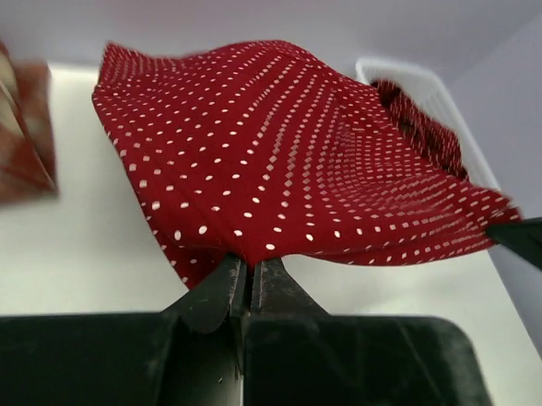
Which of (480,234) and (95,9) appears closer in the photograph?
(480,234)

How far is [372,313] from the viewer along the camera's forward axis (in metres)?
0.583

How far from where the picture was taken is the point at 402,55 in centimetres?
73.1

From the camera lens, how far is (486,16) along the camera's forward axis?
0.686m

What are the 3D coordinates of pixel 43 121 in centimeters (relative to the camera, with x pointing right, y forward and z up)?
(-30.3, 47.5, 10.9)

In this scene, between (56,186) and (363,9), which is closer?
(56,186)

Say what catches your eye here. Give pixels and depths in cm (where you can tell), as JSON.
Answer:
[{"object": "dotted skirt", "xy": [285, 156]}, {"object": "checked skirt", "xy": [4, 128], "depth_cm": 41.2}]

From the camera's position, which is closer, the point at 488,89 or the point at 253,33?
the point at 253,33

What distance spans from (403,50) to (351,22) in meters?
0.161

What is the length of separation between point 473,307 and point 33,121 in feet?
2.636

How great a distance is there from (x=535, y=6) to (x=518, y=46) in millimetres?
80

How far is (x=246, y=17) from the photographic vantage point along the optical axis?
551mm

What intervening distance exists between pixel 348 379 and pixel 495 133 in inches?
36.99

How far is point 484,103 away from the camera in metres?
0.826

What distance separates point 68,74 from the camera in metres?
0.534

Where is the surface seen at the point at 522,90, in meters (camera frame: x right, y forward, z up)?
(0.529, 0.758, 0.237)

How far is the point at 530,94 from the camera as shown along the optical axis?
0.744 metres

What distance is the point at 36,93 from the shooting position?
0.488 metres
